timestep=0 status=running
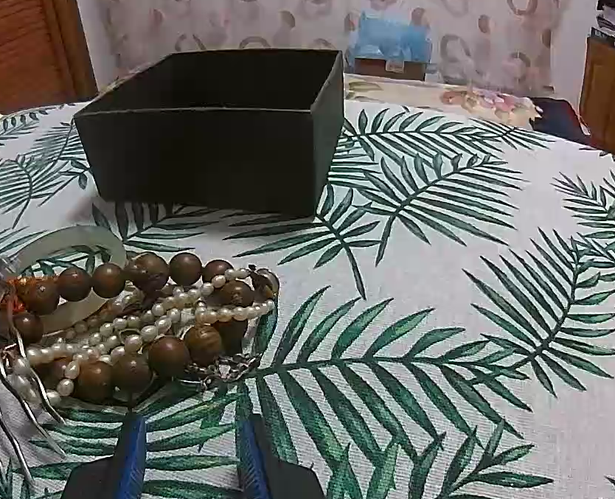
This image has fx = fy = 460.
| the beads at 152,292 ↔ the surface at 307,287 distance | 6 centimeters |
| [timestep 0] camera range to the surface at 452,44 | 188 centimeters |
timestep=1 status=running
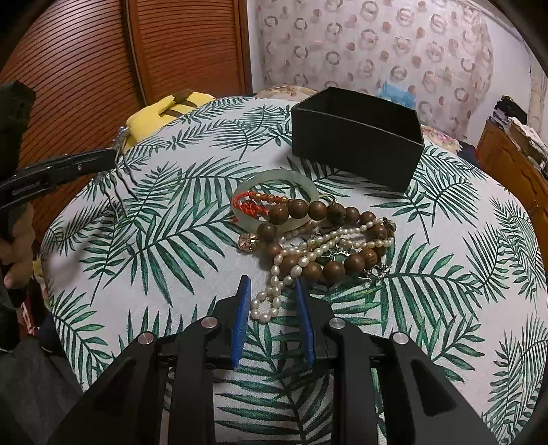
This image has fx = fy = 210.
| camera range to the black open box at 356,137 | 16 centimeters |
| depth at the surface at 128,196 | 20 centimeters |
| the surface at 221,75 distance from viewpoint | 93 centimeters |
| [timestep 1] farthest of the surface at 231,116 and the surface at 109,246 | the surface at 231,116 |
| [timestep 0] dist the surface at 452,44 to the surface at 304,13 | 68 centimeters |
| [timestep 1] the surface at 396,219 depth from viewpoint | 16 centimeters |
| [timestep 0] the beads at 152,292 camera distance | 16 centimeters |
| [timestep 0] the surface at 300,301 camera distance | 18 centimeters |
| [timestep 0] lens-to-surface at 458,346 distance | 16 centimeters |
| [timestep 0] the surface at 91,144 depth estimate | 22 centimeters |
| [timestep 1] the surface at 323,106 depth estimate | 24 centimeters |
